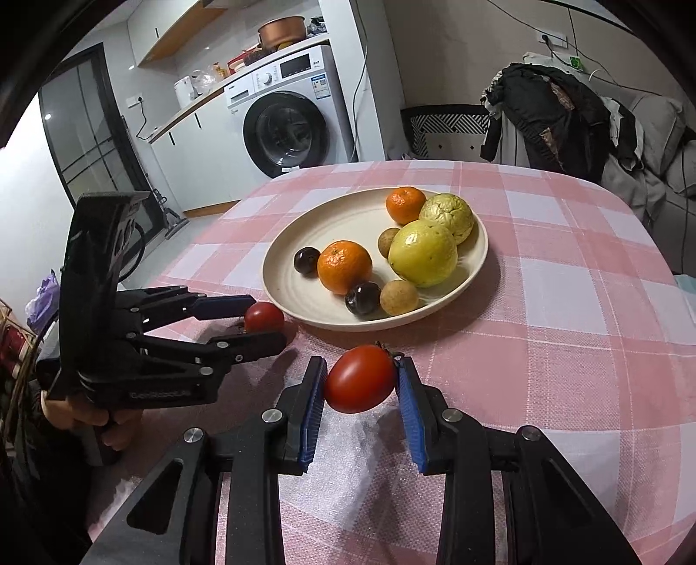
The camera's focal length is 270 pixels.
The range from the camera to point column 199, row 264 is 32.2 cm.
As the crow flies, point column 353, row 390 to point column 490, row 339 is 10.6 cm.
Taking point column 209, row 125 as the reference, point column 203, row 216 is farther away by 69.5 cm.
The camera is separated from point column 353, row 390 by 10.2 cm.
